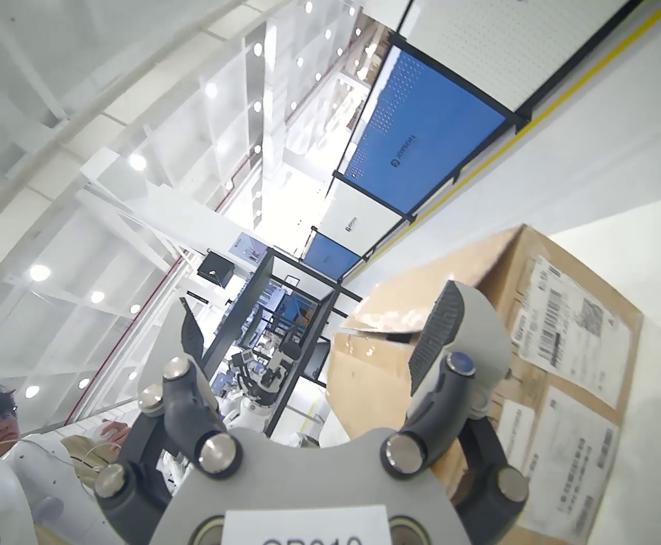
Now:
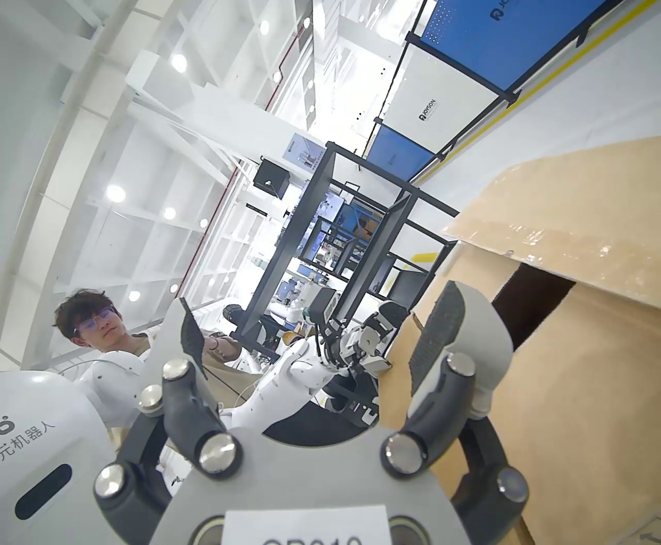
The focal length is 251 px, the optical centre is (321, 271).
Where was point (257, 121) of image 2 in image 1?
[207, 219]
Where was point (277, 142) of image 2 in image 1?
[224, 238]
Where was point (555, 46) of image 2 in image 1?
[440, 184]
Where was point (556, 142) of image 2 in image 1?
[446, 251]
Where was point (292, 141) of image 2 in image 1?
[239, 238]
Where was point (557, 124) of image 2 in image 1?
[446, 238]
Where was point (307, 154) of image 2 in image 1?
[252, 250]
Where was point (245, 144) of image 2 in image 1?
[192, 237]
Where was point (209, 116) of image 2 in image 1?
[158, 210]
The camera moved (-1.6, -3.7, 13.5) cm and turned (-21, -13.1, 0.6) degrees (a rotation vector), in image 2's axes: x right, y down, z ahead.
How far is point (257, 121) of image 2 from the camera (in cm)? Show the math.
Match in image 1: (207, 219)
Lens distortion: small
Corrected for the turn = (207, 219) rotated by (21, 13.1, -0.6) degrees = (258, 120)
Shift in x = 258 − 257 = 1 px, too small to triangulate
Depth by eye ≈ 378.8 cm
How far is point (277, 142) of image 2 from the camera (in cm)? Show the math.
Match in image 1: (224, 238)
Lens distortion: small
Corrected for the turn = (224, 238) rotated by (21, 13.1, -0.6) degrees = (278, 141)
Shift in x = 278 − 277 = 1 px, too small to triangulate
Depth by eye ≈ 376.9 cm
